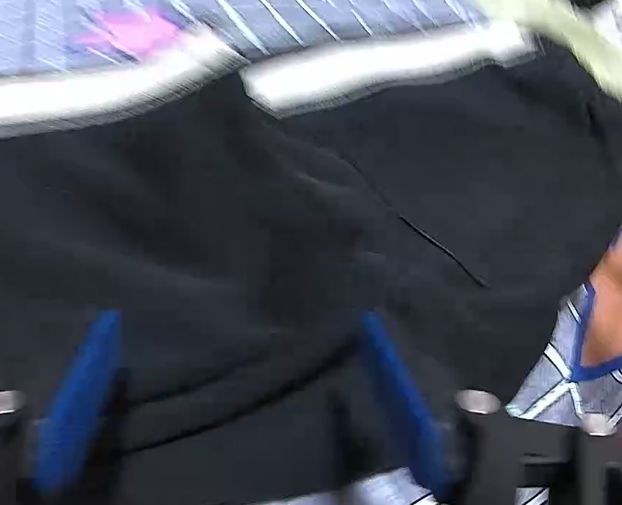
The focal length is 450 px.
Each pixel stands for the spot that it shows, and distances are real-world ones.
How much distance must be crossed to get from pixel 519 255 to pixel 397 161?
0.093 metres

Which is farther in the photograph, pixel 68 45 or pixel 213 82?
pixel 68 45

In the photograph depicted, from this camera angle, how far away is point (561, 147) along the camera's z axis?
0.297 m

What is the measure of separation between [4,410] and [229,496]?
4.14 inches

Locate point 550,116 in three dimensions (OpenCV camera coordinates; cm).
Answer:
(20.0, -10.2, 31.5)

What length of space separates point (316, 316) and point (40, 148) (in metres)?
0.151

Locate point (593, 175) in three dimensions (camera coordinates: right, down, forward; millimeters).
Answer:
(218, -50, 287)

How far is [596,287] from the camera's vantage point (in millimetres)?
255

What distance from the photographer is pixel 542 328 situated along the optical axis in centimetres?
21.8

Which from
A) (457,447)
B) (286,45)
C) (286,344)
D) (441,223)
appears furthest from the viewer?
(286,45)

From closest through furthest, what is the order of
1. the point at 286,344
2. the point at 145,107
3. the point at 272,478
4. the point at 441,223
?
1. the point at 272,478
2. the point at 286,344
3. the point at 145,107
4. the point at 441,223

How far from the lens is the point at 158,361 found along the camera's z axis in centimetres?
15.6

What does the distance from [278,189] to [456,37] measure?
0.857 ft

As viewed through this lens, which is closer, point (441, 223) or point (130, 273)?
point (130, 273)

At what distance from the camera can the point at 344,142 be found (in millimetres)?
263

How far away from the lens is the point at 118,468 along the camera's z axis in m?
0.137

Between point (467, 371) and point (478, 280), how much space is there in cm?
5.2

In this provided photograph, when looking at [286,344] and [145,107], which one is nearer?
[286,344]

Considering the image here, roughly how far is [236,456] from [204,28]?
1.136ft

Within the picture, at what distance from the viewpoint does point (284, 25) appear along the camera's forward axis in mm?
382

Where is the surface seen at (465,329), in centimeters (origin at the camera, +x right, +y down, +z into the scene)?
(7.6, 3.8, 20.6)

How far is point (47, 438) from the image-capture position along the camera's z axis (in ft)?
0.199

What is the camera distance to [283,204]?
21.5 cm
